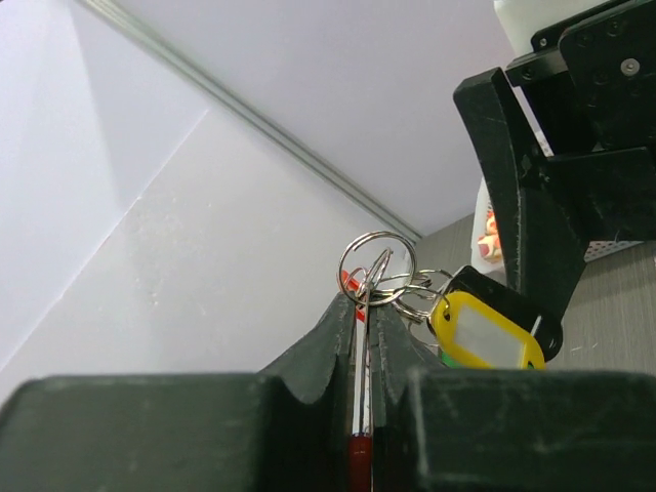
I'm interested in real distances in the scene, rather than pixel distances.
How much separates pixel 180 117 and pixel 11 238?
36.5 cm

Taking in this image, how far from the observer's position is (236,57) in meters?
0.90

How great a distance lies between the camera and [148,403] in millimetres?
34

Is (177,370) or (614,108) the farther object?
(177,370)

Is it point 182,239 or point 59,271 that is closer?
point 59,271

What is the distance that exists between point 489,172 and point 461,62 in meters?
0.64

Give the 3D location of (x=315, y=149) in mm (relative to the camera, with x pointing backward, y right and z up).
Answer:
(-1021, -27, 221)

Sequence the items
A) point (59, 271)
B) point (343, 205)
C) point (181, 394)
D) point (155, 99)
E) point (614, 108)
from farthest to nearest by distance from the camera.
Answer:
1. point (343, 205)
2. point (155, 99)
3. point (59, 271)
4. point (614, 108)
5. point (181, 394)

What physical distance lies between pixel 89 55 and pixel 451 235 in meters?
0.79

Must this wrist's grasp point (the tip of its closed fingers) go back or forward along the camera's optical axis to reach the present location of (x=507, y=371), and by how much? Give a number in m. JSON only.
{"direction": "back", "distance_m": 0.115}

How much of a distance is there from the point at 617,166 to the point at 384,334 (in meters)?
0.13

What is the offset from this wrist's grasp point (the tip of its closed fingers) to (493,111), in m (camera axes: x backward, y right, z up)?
(-0.020, 0.054, 0.072)

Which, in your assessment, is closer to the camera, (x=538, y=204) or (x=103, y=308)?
(x=538, y=204)

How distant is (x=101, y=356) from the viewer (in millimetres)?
707

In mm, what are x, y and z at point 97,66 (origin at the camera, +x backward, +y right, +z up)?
(-843, -416, 328)

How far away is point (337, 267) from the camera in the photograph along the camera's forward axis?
99.4 centimetres

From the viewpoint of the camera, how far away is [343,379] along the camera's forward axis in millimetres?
77

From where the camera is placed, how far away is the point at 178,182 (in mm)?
859

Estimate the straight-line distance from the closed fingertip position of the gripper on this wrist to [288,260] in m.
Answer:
0.79

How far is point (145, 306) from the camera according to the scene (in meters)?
0.76

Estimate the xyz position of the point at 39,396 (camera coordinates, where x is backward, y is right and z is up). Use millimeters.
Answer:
(-36, -22, -12)

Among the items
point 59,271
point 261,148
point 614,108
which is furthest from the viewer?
point 261,148

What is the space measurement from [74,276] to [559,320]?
2.404 ft

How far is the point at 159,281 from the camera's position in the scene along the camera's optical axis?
2.578 feet

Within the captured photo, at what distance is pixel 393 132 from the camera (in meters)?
0.90

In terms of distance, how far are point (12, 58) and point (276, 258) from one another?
54.9 cm

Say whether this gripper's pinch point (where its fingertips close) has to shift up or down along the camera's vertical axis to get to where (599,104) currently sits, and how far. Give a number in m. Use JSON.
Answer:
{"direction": "up", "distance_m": 0.071}
